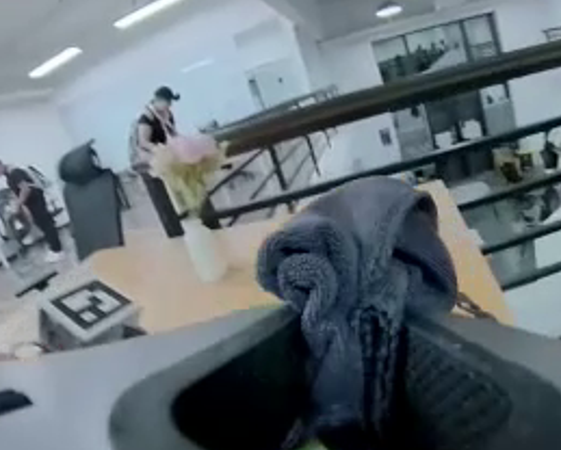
Depth of point (x=406, y=342) from the viewer in millimetres? Answer in a sentence. Answer: In this image, the depth of point (x=406, y=342) is roughly 102 mm.
Is point (x=154, y=53) nearer to the camera than point (x=371, y=355), or the other way round? Answer in a sentence. Answer: Comparing point (x=371, y=355) with point (x=154, y=53), the nearer to the camera is point (x=371, y=355).
How far back from the lens is point (x=87, y=195) in millimetres? Answer in a sentence. Answer: From the look of it, point (x=87, y=195) is 1506 mm from the camera.
Identify whichever of point (x=239, y=24) and point (x=451, y=247) lies farther from the camera. Answer in a sentence. Answer: Of point (x=239, y=24) and point (x=451, y=247), the one with the larger depth is point (x=239, y=24).
